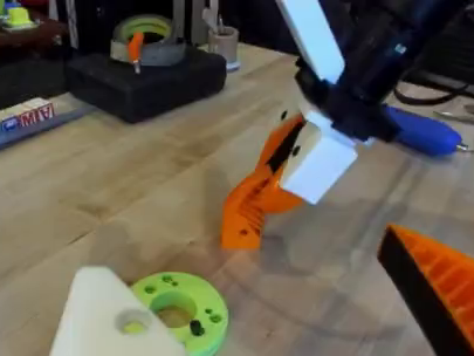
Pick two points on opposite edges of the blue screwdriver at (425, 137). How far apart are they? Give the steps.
True size ~ 4.8 cm
Edge pixels: (421, 152), (432, 119)
Size in pixels = sqrt((432 - 421)**2 + (152 - 119)**2) = 35 px
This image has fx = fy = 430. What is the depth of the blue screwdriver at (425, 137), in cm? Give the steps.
Distance = focal length * true size / size in pixels = 430 * 4.8 / 35 = 59.0 cm
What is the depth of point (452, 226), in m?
0.479
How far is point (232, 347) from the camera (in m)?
0.340
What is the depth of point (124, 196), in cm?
50.3
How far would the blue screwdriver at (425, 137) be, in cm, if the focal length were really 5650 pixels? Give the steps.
Distance = focal length * true size / size in pixels = 5650 * 4.8 / 35 = 774.9 cm
